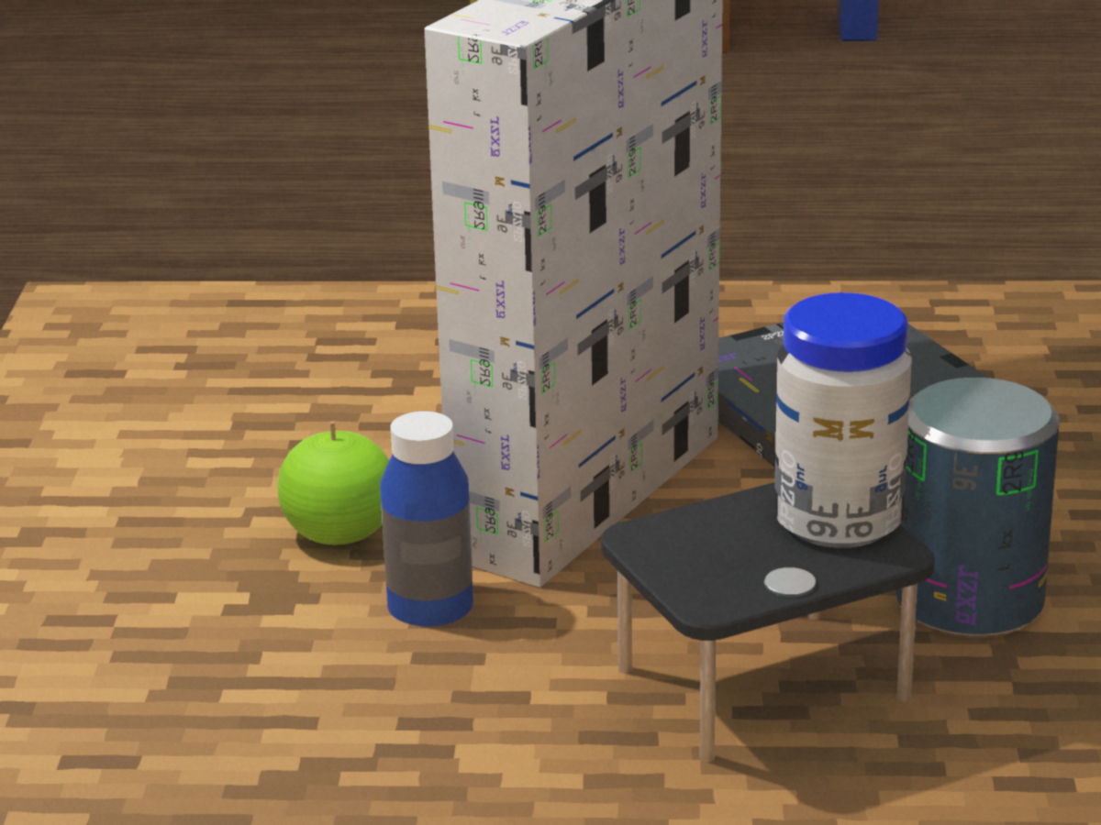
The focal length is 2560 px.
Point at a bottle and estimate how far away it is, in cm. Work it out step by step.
Position in the image: (426, 523)
Edge pixels: (420, 411), (431, 625)
Apparent span = sqrt((431 - 420)**2 + (625 - 411)**2) = 214 px
Actual span ~ 10.8 cm
Depth = focal length * actual span / apparent span = 2560 * 10.8 / 214 = 129.2 cm
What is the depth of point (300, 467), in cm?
131.8
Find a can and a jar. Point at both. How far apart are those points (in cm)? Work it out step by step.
Can: pixel (981, 503), depth ~ 121.2 cm
Jar: pixel (842, 419), depth ~ 114.4 cm
Gap across the image ~ 8.4 cm
Depth gap = 121.2 - 114.4 = 6.8 cm
Total distance = sqrt(gap across the image**2 + depth gap**2) = sqrt(8.4**2 + 6.8**2) = 10.8 cm
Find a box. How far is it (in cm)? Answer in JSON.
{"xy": [574, 260], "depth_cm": 125.3}
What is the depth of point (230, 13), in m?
4.05
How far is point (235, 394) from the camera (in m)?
1.50
